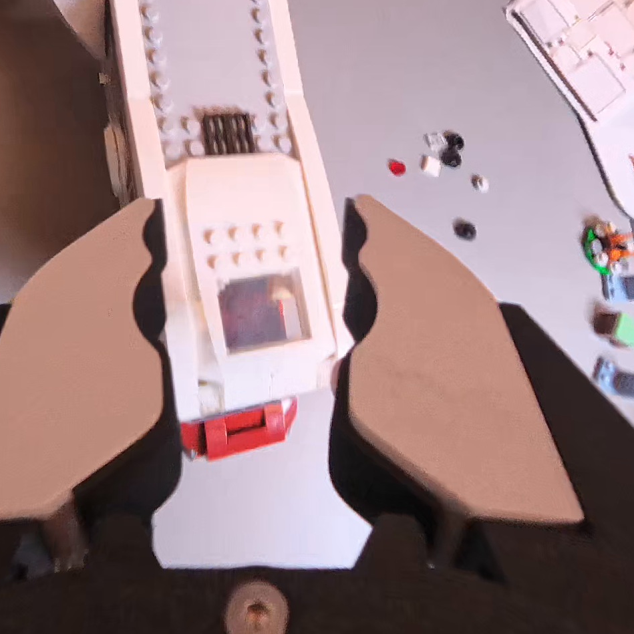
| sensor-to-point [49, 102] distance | 0.219 m |
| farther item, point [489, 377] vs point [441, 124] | point [441, 124] |
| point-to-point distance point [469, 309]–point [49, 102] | 0.214 m |
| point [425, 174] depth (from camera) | 0.302 m |
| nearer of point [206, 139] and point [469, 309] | point [469, 309] |
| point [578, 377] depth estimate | 0.085 m |
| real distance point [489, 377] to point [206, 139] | 0.129 m |
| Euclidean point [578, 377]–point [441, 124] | 0.257 m |
